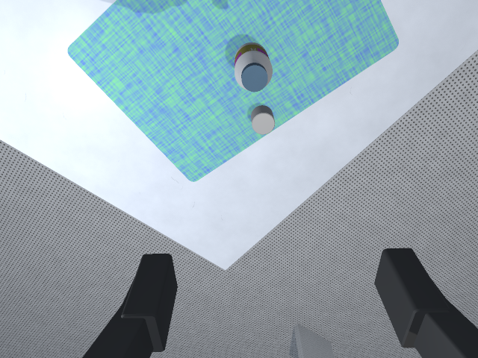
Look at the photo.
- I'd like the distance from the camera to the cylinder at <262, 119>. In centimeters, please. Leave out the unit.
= 47.3
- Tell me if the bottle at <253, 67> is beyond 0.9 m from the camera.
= Nope.
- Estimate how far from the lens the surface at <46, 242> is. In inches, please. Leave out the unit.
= 66.7
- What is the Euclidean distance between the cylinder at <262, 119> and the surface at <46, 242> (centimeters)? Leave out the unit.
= 163.5
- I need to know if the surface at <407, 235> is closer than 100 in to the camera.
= Yep.
